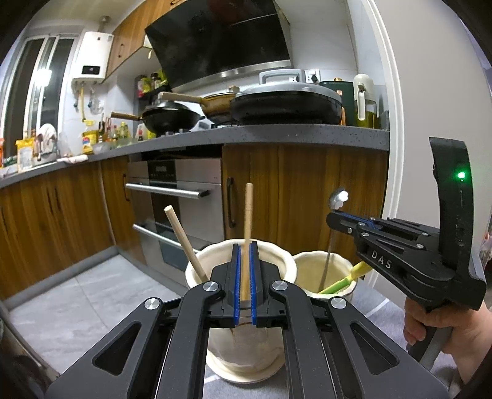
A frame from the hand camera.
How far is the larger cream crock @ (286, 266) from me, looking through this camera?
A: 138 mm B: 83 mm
A
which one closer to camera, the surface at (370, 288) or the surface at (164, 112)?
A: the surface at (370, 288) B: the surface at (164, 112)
A
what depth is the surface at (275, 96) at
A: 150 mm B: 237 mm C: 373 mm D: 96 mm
C
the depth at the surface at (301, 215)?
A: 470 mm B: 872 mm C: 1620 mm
A
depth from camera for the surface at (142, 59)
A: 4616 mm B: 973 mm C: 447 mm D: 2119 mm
B
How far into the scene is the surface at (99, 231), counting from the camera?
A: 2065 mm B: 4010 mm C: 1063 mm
C
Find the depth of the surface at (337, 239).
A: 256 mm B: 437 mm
B
